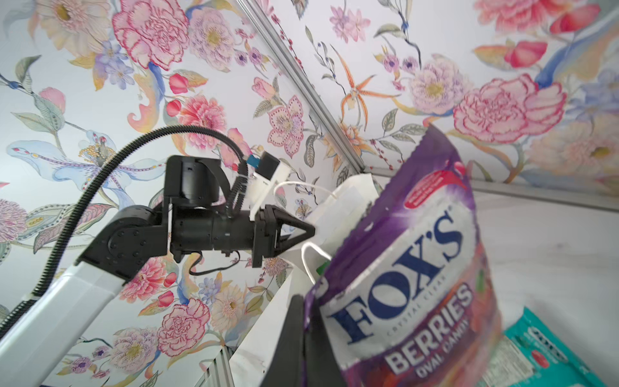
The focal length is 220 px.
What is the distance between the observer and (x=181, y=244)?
295 millimetres

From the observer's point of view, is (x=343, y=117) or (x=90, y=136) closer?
(x=90, y=136)

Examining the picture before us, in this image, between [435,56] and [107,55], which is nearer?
[435,56]

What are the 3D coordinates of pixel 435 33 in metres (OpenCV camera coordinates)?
(0.231, -0.242, 0.372)

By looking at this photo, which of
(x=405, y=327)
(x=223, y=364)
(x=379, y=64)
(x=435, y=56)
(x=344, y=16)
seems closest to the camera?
(x=405, y=327)

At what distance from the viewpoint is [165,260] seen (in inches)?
22.98

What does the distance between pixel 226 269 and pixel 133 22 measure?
0.633 m

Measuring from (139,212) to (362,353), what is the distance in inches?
11.84

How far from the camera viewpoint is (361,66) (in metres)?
0.519

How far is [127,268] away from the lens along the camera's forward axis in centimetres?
25.4

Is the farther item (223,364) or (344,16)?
(223,364)

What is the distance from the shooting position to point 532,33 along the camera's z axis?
0.298 m

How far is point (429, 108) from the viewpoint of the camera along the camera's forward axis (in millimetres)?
483

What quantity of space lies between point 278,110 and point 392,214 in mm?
645

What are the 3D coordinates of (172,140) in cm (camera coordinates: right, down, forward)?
(-32.9, -10.3, 55.3)

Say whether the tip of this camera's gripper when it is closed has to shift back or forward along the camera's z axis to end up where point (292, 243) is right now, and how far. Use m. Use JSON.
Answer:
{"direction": "forward", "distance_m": 0.255}

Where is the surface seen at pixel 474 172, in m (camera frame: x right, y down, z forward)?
(0.418, -0.025, 0.521)

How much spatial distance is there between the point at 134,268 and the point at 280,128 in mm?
521

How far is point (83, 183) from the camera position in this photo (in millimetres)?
483

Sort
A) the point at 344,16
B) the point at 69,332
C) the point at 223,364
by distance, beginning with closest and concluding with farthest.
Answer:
the point at 69,332, the point at 344,16, the point at 223,364

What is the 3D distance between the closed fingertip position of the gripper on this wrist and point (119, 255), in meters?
0.257

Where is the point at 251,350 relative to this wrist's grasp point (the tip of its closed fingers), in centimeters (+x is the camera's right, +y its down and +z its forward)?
(-14.0, 39.3, 51.8)

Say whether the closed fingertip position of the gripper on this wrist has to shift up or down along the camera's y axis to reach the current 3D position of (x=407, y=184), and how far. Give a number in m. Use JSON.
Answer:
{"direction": "up", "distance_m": 0.050}

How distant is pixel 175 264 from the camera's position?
0.597 metres

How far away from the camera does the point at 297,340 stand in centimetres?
6.8

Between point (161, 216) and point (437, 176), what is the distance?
0.314 meters

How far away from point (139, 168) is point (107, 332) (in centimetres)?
39.3
